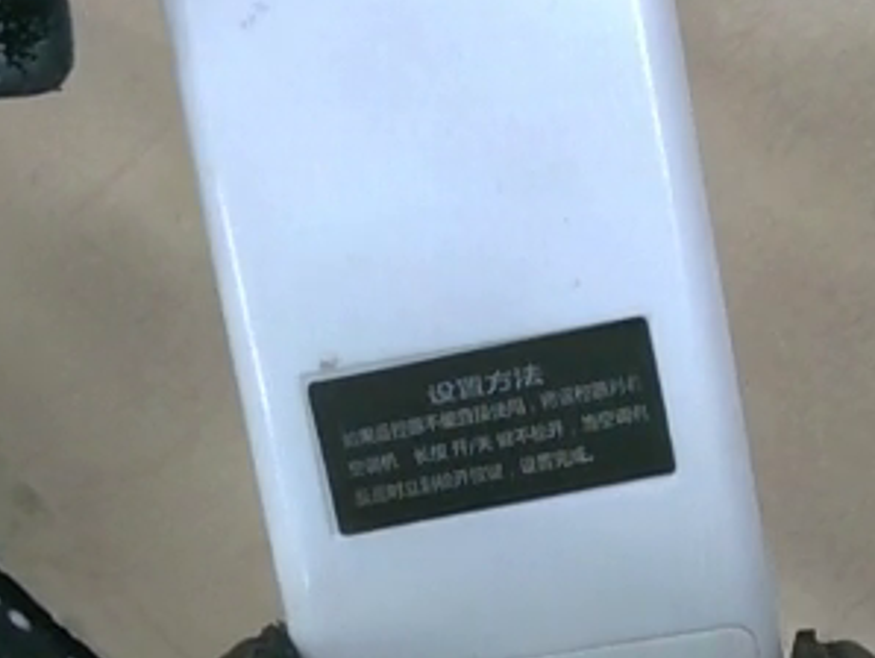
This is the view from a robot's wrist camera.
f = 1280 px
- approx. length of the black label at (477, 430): 3.6 cm
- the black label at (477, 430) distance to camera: 13.3 cm
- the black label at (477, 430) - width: 1.6 cm
